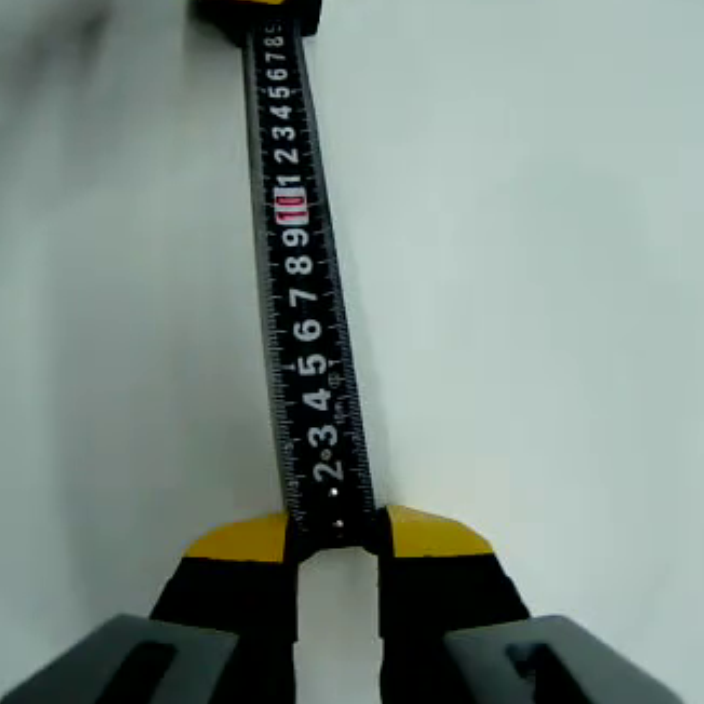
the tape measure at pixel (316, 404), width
Approx. 2.2 centimeters.
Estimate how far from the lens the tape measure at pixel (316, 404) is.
Approx. 12.2 centimeters.
